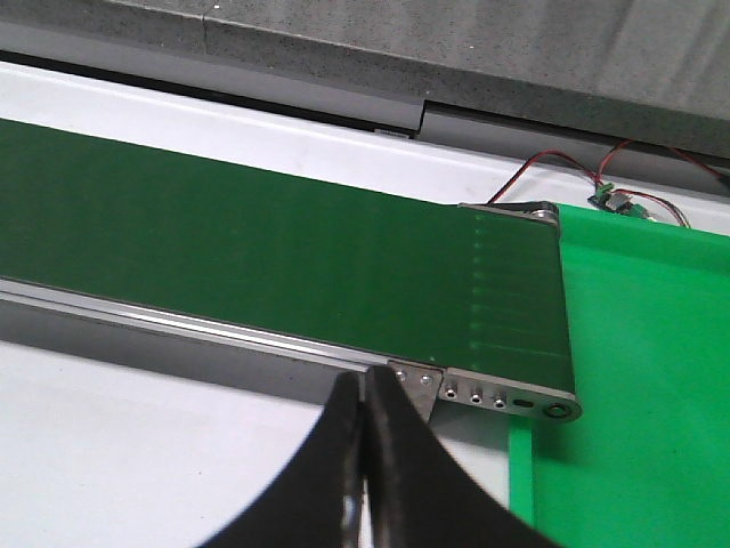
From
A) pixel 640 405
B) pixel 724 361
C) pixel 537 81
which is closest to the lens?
pixel 640 405

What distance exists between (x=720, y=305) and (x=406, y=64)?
347 mm

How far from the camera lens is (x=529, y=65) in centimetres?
54.8

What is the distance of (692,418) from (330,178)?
35.6 cm

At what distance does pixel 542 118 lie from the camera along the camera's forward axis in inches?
21.55

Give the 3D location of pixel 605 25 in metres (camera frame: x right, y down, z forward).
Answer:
(0.275, -0.264, 0.638)

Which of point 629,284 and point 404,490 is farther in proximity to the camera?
point 629,284

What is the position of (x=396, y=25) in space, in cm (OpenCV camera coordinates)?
(3.6, -24.1, 58.0)

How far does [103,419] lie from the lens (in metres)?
0.355

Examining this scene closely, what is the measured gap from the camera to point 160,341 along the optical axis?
1.294 ft

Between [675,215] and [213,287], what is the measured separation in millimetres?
438

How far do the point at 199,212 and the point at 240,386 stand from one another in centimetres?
12.3

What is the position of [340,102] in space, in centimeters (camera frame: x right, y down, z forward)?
(-2.2, -16.8, 59.8)

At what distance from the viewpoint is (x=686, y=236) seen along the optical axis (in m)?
0.490

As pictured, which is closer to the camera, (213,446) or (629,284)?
(213,446)

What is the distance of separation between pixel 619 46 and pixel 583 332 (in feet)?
1.120

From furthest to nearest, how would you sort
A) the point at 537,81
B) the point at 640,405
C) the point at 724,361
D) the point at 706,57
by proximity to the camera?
1. the point at 706,57
2. the point at 537,81
3. the point at 724,361
4. the point at 640,405

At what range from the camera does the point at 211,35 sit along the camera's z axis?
55.0 cm

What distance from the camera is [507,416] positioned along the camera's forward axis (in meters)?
0.383

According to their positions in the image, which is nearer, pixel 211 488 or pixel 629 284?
pixel 211 488

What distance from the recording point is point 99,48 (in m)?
0.588

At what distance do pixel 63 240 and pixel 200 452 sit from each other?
15.9 cm

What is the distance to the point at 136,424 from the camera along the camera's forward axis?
0.355 meters
